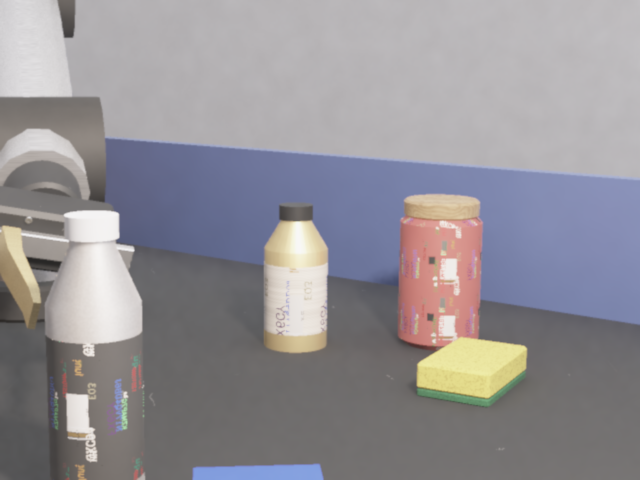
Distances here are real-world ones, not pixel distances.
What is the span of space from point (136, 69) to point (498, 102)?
1.370 m

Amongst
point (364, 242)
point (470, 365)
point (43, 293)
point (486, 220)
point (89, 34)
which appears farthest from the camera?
point (89, 34)

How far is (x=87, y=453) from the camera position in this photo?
24.22 inches

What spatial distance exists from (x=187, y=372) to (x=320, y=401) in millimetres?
130

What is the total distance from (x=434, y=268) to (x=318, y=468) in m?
0.388

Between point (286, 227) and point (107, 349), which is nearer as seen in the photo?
point (107, 349)

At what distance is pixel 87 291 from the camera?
605 mm

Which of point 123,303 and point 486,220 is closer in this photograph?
point 123,303

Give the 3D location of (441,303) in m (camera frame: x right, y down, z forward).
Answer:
(0.106, 0.055, 0.957)

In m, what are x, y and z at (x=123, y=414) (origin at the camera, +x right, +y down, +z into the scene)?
(-0.111, 0.098, 0.620)

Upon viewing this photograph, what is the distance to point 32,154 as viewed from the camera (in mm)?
818

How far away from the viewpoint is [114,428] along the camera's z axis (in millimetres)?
617

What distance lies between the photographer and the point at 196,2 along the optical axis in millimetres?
4008

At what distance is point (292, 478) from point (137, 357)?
0.117 m

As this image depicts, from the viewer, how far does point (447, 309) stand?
95.9cm

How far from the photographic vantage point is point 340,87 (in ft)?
12.732

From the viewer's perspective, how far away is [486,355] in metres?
0.860

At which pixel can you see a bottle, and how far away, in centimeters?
(94, 357), 60.6 centimeters

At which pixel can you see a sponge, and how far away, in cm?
[471,371], 81.9 cm
